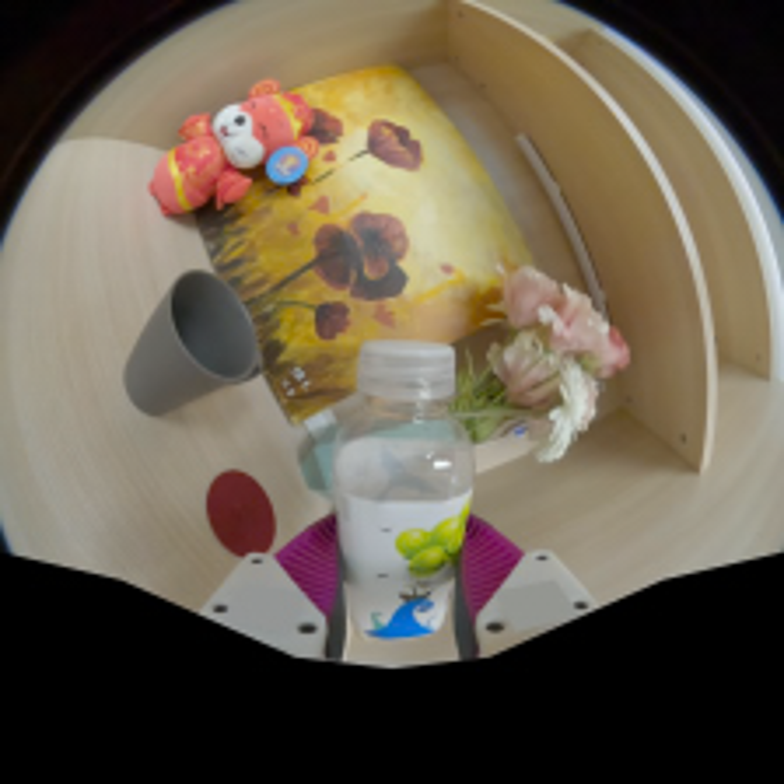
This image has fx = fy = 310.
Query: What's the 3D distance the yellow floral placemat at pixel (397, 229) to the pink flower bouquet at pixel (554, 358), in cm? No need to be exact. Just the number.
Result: 24
